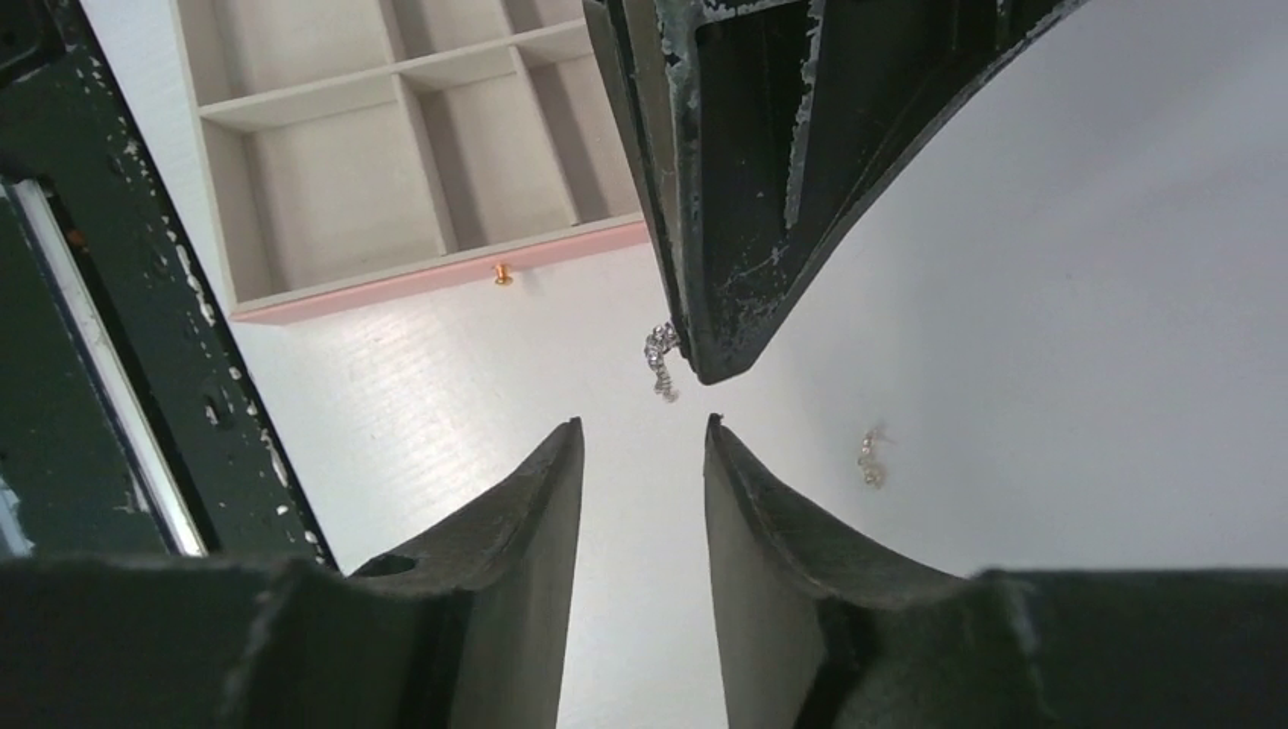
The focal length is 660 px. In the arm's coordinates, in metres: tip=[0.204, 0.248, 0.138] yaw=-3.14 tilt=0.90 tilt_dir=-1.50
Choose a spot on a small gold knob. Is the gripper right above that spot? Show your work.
Small gold knob: at (500, 274)
Spot straight below the gripper: (668, 404)
Offset right in the picture ≈ -0.068 m
Offset up in the picture ≈ 0.054 m
Picture right, in the arm's axes = (cos(yaw), sin(yaw)) = (cos(-3.14), sin(-3.14)) = (-1.000, -0.002)
Picture up, in the arm's axes = (-sin(yaw), cos(yaw)) = (0.002, -1.000)
Move = offset right * picture right + offset up * picture up = -0.068 * (-1.000, -0.002) + 0.054 * (0.002, -1.000) = (0.068, -0.054) m
Target = tip + move = (0.204, 0.248) + (0.068, -0.054) = (0.272, 0.194) m
Length of the move = sqrt(0.068^2 + (-0.054)^2) = 0.087 m
Lined up (within 0.02 m)? 0.087 >= 0.02, so no
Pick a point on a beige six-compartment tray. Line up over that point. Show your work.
Beige six-compartment tray: at (243, 213)
Spot straight below the gripper: (668, 404)
Offset right in the picture ≈ -0.182 m
Offset up in the picture ≈ 0.081 m
Picture right, in the arm's axes = (cos(yaw), sin(yaw)) = (cos(-3.14), sin(-3.14)) = (-1.000, -0.002)
Picture up, in the arm's axes = (-sin(yaw), cos(yaw)) = (0.002, -1.000)
Move = offset right * picture right + offset up * picture up = -0.182 * (-1.000, -0.002) + 0.081 * (0.002, -1.000) = (0.182, -0.081) m
Target = tip + move = (0.204, 0.248) + (0.182, -0.081) = (0.386, 0.167) m
Length of the move = sqrt(0.182^2 + (-0.081)^2) = 0.199 m
Lined up before moving (within 0.02 m)? 0.199 >= 0.02, so no
